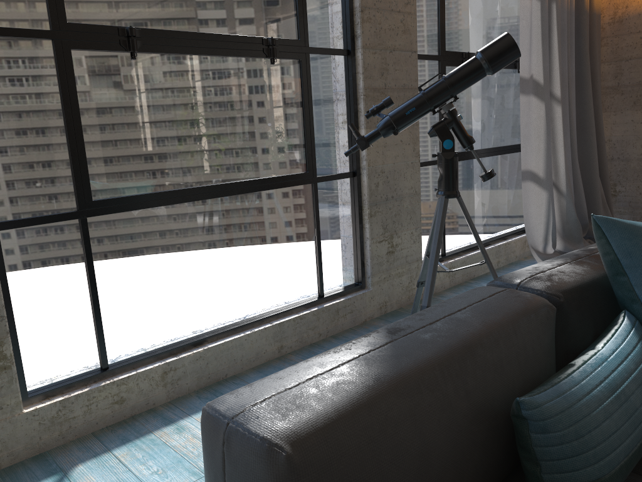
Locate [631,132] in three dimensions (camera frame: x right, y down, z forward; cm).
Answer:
(255, -89, 456)

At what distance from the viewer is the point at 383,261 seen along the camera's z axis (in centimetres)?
312

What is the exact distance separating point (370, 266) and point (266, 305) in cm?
68

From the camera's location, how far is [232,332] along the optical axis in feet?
8.30

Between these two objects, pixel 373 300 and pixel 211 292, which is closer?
pixel 211 292

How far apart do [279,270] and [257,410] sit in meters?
1.94

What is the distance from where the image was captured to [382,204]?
306 centimetres

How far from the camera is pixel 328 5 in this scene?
2741mm

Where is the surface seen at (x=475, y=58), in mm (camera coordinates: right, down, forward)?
(636, -749, 2288)

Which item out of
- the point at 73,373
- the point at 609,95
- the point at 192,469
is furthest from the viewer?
the point at 609,95

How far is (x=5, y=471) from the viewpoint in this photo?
73.7 inches

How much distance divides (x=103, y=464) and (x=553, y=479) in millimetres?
1510

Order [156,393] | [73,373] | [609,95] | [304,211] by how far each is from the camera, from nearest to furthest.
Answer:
[73,373] → [156,393] → [304,211] → [609,95]

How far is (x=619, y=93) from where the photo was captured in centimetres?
457

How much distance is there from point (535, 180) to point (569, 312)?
288cm

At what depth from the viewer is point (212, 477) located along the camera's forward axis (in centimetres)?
81

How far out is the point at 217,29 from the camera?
234 cm

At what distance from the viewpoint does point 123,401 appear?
2161 mm

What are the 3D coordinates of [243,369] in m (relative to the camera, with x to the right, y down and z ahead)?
(-0.35, 0.59, 2.54)

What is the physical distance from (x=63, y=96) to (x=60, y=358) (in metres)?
0.95

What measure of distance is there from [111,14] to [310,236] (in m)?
1.33

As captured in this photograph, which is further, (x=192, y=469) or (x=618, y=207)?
(x=618, y=207)

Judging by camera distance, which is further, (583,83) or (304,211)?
(583,83)
